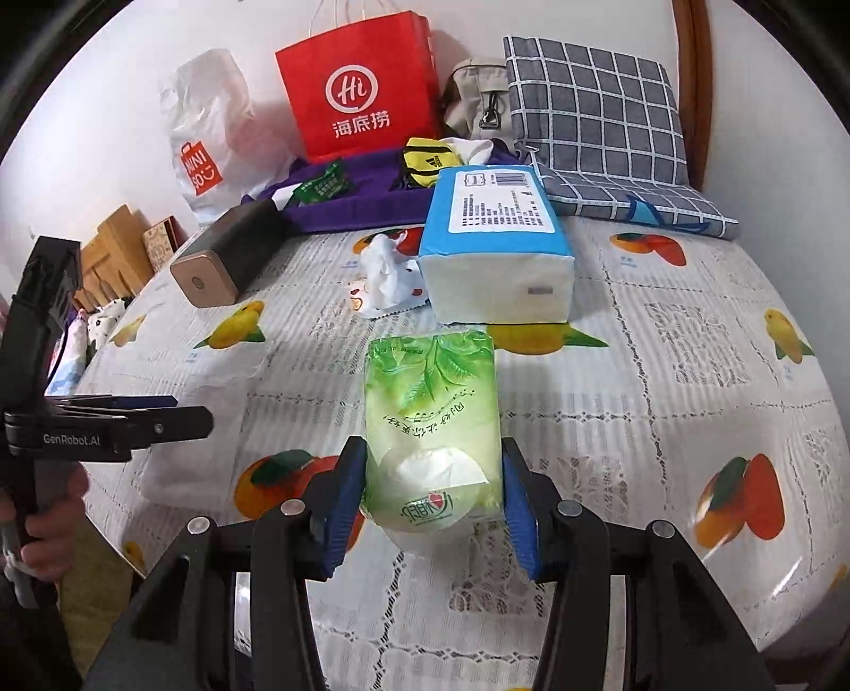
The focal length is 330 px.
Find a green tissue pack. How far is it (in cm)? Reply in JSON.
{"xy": [433, 420], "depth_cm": 10.9}
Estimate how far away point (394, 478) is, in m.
0.099
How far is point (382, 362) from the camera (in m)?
0.124
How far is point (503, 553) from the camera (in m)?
0.120
